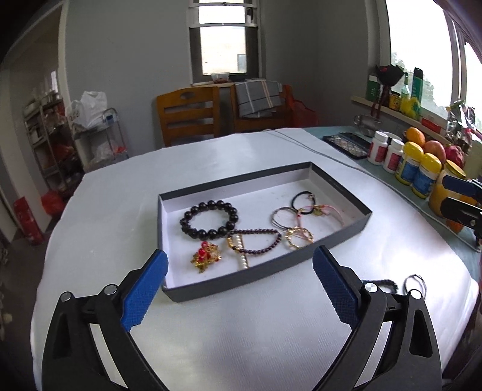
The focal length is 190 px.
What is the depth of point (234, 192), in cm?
32.7
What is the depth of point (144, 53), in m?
0.778
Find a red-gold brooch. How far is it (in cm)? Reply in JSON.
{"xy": [206, 255], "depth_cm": 21.8}
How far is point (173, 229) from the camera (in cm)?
27.4
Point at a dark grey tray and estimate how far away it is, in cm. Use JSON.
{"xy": [241, 279], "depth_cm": 18.9}
